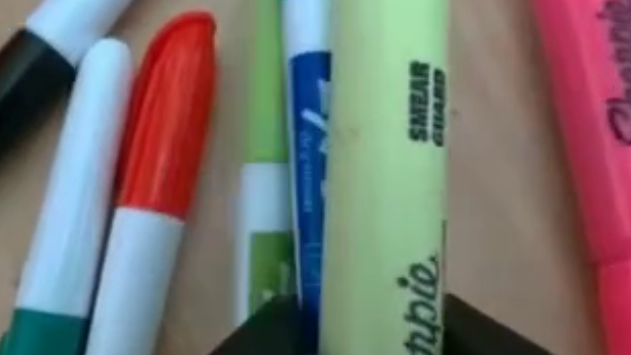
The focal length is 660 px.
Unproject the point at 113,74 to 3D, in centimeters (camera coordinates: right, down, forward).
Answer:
(-3.8, -1.9, 12.1)

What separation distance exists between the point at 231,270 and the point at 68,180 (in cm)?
3.4

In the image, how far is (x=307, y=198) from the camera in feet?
0.338

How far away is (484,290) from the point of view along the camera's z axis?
0.123m

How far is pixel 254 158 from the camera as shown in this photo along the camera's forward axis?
0.119m

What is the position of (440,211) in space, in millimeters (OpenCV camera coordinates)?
(16, 5, 88)

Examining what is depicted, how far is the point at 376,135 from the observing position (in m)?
0.087

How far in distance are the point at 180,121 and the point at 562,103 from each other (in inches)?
2.77

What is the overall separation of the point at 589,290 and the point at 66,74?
0.347 ft

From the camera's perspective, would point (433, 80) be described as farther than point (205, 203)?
No

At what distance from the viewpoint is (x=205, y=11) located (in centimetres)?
13.0

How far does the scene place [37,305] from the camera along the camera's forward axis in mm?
112

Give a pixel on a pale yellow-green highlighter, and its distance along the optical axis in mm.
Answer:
(380,225), 85 mm

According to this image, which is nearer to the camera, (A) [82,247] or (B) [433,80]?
(B) [433,80]

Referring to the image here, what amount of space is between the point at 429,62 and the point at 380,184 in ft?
0.062

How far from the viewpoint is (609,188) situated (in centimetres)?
11.8

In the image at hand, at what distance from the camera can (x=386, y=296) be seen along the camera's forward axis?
0.083m
